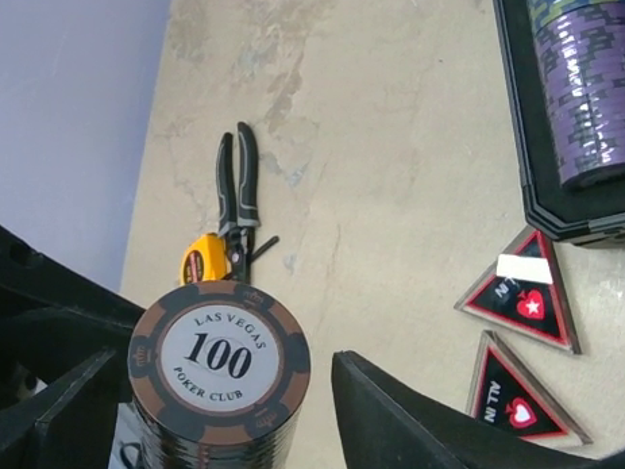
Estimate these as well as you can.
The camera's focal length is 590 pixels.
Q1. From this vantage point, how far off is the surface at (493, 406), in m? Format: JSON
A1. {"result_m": 0.326}

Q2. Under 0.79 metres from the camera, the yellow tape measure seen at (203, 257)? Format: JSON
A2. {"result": true}

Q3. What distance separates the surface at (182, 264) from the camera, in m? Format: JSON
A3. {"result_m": 0.576}

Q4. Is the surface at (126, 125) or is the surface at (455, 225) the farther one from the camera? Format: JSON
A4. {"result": "surface at (126, 125)"}

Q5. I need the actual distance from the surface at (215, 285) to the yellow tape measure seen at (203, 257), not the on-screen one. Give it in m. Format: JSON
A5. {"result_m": 0.417}

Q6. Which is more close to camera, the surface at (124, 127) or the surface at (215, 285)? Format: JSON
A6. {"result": "surface at (215, 285)"}

